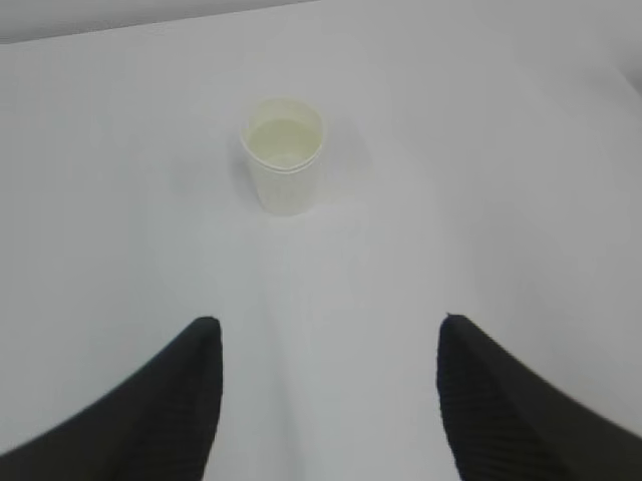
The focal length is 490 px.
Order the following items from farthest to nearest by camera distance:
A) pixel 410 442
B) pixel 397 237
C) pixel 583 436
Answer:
pixel 397 237 → pixel 410 442 → pixel 583 436

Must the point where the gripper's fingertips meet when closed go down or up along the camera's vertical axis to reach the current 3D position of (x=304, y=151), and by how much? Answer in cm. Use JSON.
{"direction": "up", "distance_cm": 9.7}

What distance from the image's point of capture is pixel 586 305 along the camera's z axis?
0.41 meters

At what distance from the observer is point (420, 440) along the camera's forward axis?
359mm

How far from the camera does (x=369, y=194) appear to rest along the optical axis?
0.47m

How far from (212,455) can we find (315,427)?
2.95 inches

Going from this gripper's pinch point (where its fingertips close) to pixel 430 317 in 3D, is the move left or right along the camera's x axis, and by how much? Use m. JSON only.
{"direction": "right", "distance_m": 0.088}

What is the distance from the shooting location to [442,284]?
0.42 metres

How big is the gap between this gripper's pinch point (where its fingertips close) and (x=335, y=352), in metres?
0.28

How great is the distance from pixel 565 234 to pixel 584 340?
9.8cm

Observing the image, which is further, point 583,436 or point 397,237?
point 397,237

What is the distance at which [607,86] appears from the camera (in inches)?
21.67

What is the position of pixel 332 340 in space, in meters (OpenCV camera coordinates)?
(0.009, 0.093, 0.394)

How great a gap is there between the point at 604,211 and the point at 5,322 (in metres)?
0.53

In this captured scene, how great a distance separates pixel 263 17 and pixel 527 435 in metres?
0.61

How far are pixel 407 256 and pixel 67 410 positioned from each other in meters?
0.29

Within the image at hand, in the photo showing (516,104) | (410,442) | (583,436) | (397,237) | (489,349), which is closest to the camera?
(583,436)

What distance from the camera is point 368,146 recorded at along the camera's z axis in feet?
1.64

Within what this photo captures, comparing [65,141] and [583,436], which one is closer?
[583,436]

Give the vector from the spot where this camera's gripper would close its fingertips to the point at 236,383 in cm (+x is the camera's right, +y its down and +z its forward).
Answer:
(-6.7, 8.9, 25.6)

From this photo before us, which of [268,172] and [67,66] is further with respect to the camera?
[67,66]

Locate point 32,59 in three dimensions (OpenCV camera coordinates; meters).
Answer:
(-0.323, -0.184, 0.557)

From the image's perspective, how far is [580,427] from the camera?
0.07 m

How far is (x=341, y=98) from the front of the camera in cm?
53.3

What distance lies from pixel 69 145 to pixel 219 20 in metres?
0.23

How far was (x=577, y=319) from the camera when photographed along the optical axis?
0.41 meters

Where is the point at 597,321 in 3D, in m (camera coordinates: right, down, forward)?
(0.226, 0.080, 0.408)
